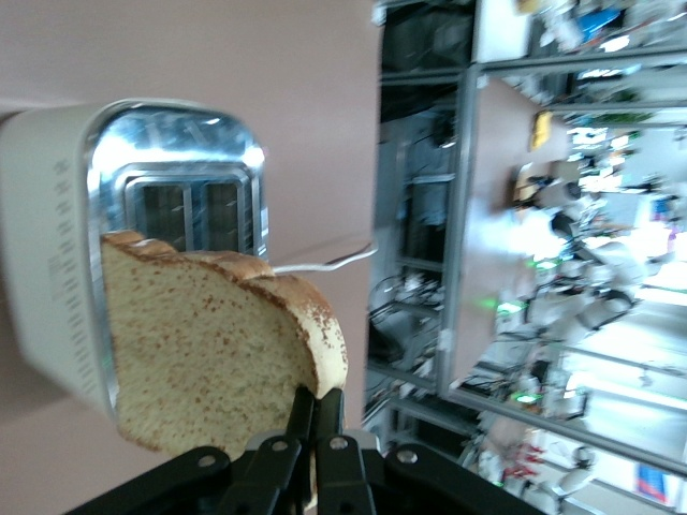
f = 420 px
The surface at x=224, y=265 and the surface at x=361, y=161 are 670mm apart.
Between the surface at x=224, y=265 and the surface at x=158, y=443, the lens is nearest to the surface at x=224, y=265.
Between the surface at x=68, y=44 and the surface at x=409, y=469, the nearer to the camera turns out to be the surface at x=409, y=469.
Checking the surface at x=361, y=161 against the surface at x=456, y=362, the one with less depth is the surface at x=361, y=161.
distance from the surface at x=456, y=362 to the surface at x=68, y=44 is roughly 1479mm
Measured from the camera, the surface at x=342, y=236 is 797mm away.
